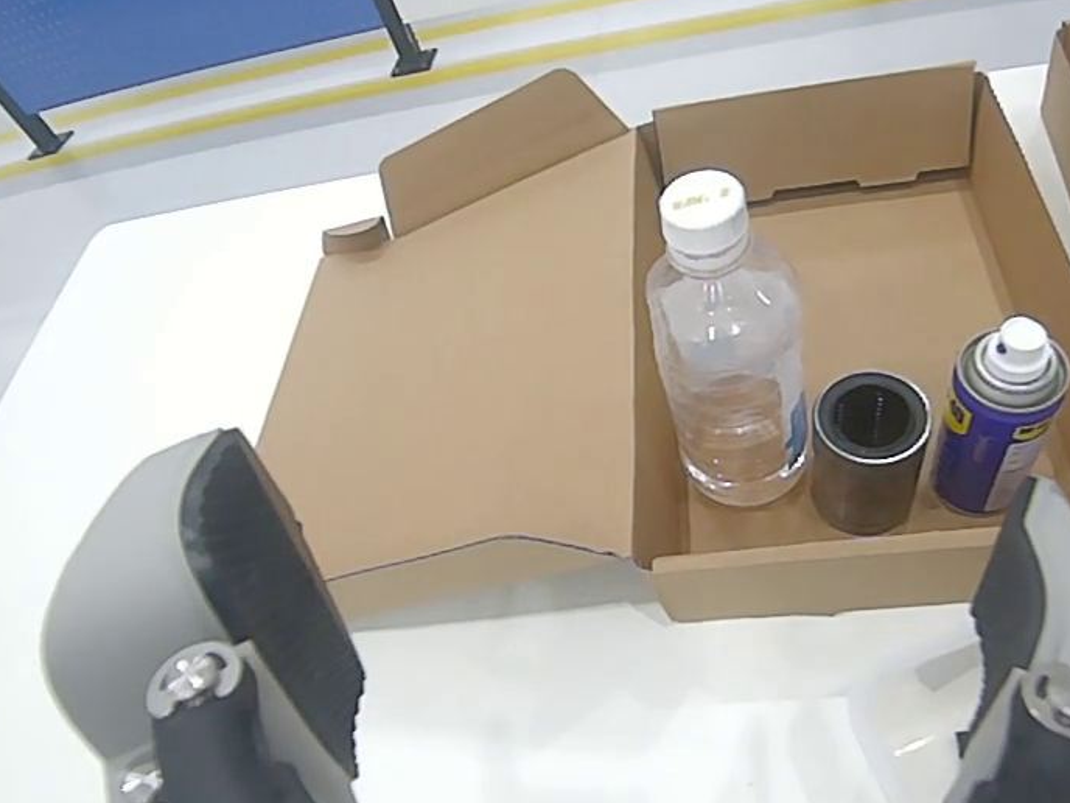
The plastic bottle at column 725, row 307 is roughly 6 cm across.
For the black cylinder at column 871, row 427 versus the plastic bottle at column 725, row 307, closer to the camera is the plastic bottle.
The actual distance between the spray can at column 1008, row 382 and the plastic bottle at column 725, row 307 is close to 11 cm.
